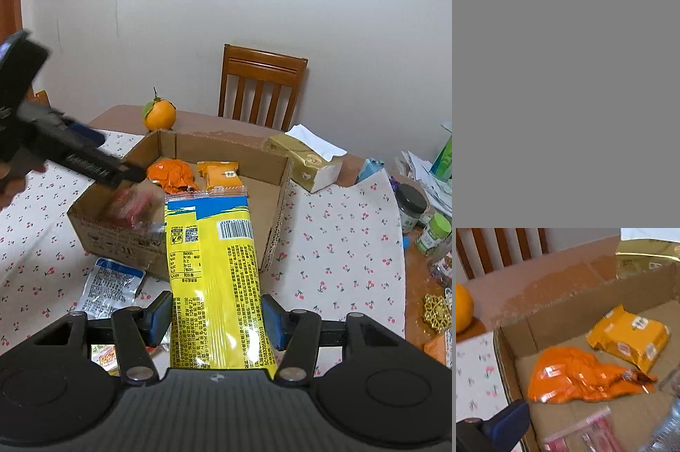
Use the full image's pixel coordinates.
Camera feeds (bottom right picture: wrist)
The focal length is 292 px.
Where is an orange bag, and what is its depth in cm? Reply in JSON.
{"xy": [574, 381], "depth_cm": 29.5}
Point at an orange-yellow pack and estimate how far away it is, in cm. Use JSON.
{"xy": [629, 338], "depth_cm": 32.1}
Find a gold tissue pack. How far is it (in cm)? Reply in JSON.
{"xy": [656, 256], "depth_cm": 42.0}
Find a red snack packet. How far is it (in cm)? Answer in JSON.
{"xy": [589, 447], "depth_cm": 22.9}
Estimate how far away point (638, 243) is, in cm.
44.2
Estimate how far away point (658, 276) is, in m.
0.376
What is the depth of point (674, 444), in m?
0.231
